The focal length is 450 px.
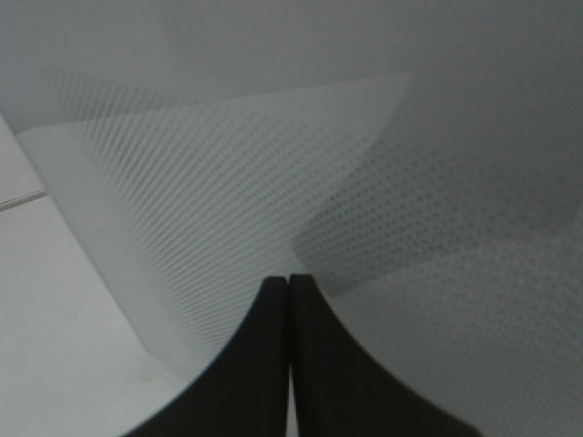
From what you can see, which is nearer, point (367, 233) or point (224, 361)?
point (224, 361)

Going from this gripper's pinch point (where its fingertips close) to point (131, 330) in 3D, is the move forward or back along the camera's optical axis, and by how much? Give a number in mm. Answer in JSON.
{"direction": "forward", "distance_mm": 203}

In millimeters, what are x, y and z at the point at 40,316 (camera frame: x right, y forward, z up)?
(-190, 346, -90)

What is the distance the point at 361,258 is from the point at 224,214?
0.155ft

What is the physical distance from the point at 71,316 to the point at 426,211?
0.32m

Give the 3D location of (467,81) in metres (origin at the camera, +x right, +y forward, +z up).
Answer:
(0.033, 0.083, 0.021)

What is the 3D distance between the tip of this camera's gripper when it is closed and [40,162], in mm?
130

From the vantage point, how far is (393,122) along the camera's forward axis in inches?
3.71

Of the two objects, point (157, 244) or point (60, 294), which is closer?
point (157, 244)

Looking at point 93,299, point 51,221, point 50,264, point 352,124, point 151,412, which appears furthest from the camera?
point 51,221

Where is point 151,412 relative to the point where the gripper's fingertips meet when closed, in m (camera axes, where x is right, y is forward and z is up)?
(-0.084, 0.156, -0.099)

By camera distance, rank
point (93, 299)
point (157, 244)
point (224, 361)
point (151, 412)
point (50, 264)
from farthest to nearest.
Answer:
point (50, 264)
point (93, 299)
point (151, 412)
point (157, 244)
point (224, 361)

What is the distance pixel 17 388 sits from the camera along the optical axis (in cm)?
30.2

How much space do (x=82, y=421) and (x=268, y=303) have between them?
0.24 m

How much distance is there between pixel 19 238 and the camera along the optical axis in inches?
16.39

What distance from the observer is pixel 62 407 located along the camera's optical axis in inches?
11.34

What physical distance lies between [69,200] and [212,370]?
14.7 cm

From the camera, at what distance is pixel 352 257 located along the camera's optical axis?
119mm

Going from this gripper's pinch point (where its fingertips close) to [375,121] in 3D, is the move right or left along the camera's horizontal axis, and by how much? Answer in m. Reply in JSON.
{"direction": "right", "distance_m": 0.018}

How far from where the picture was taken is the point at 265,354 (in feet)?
0.27

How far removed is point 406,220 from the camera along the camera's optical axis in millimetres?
104

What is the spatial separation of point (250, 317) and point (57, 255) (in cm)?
35.5

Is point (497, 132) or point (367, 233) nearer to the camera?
point (497, 132)

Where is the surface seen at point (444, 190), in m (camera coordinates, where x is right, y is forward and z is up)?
(0.033, 0.095, 0.002)

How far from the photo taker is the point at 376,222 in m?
0.11

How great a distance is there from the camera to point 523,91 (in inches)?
3.11

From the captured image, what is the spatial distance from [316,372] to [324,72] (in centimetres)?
6.1
